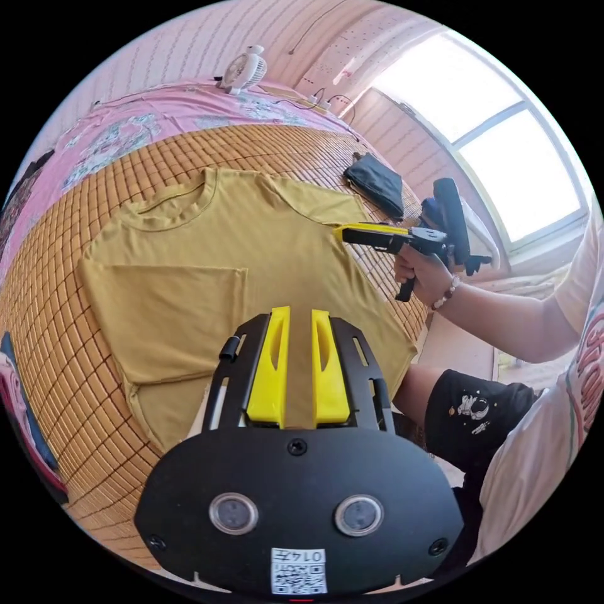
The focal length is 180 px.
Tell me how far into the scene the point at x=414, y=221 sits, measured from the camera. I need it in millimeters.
596

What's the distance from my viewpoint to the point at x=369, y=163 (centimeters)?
47.2

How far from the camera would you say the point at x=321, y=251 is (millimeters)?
315

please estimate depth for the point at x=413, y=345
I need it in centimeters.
37.0

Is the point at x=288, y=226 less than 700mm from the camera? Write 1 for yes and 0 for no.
1

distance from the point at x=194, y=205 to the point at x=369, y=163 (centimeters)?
58.4

